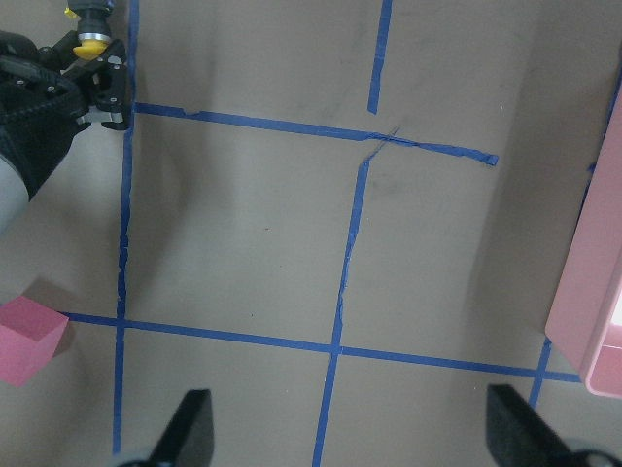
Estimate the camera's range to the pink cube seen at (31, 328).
From the lens, the pink cube seen at (31, 328) is about 473 mm away.
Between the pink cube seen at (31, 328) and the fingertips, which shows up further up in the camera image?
The pink cube seen at (31, 328) is further up in the camera image.
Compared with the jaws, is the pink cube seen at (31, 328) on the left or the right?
The lateral correction needed for the pink cube seen at (31, 328) is to the left.
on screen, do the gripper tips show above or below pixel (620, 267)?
In the picture, the gripper tips are below pixel (620, 267).
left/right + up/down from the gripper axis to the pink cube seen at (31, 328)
To line the gripper up with the pink cube seen at (31, 328) in its own frame, it should move 309 mm left and 76 mm down.
